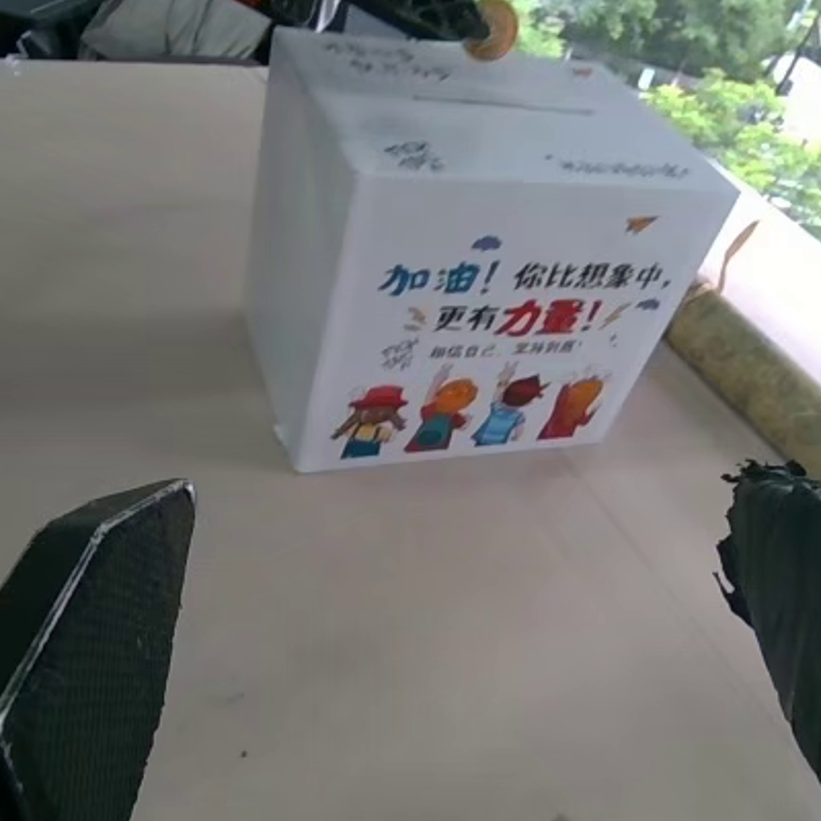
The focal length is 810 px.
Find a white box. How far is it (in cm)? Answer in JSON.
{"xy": [473, 292], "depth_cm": 29.6}
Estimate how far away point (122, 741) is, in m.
0.08
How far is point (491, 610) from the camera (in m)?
0.33
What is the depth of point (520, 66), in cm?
35.4
